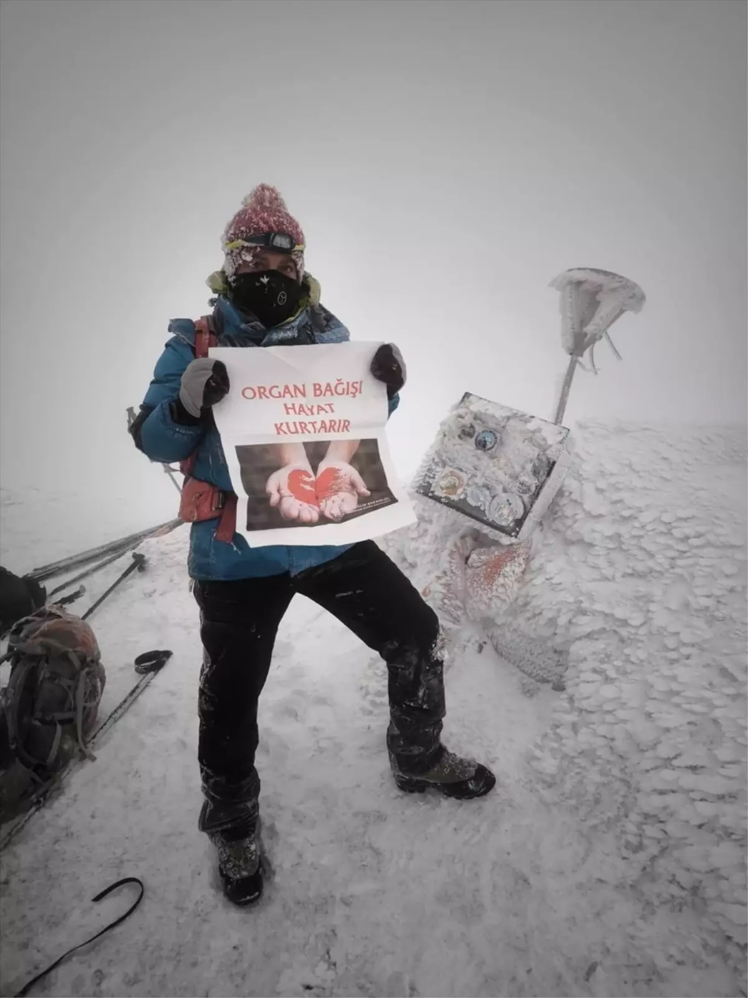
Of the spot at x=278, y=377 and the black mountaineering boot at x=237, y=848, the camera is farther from the black mountaineering boot at x=237, y=848.
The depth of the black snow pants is 126 centimetres.
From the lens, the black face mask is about 124 centimetres away.
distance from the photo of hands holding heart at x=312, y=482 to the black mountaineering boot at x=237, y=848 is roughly 92 centimetres
